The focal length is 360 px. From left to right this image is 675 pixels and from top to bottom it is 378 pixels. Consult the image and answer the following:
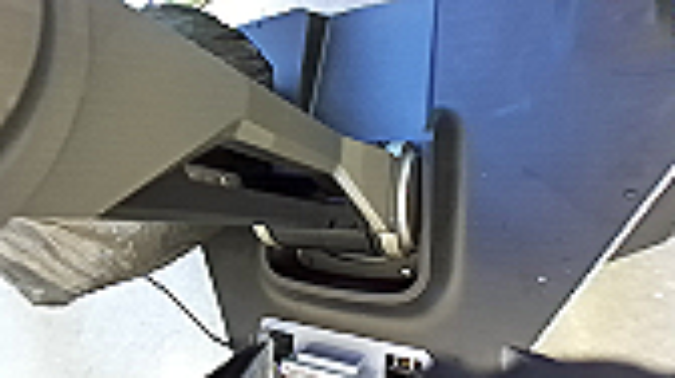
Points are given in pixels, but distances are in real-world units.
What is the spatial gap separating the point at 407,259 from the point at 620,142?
22.2 centimetres

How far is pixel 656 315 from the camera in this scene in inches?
20.73

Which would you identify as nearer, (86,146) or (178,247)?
(86,146)

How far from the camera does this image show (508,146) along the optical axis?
0.361 metres

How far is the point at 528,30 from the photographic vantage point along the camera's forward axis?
37.3 cm

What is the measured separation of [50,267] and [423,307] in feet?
1.102

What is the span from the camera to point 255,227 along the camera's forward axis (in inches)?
18.05

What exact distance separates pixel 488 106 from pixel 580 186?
0.116 meters

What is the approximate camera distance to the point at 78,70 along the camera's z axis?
121 millimetres

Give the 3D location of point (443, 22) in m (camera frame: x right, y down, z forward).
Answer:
(0.122, -0.188, 0.406)

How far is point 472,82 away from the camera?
0.384 meters

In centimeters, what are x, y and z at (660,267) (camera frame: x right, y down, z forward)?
(47.0, 11.4, 52.0)

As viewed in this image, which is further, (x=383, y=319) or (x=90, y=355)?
(x=90, y=355)

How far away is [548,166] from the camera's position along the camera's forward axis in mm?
348

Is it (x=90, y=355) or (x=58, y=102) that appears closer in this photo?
(x=58, y=102)

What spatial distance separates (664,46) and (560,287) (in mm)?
239

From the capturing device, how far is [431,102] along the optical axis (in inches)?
15.13
